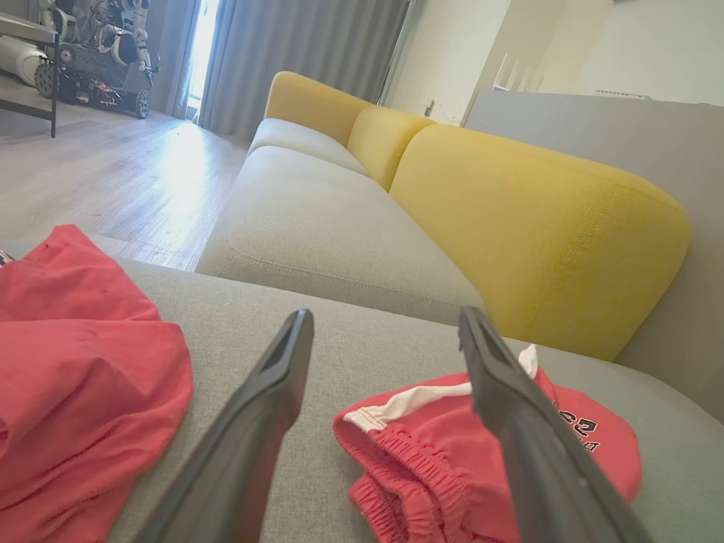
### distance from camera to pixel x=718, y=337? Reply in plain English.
Pixel x=718, y=337 lies at roughly 25.6 inches from the camera.

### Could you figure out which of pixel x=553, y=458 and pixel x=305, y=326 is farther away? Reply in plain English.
Between pixel x=553, y=458 and pixel x=305, y=326, the object deeper in the scene is pixel x=305, y=326.

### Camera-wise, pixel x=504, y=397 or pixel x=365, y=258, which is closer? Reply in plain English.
Of pixel x=504, y=397 and pixel x=365, y=258, the camera is closer to pixel x=504, y=397.

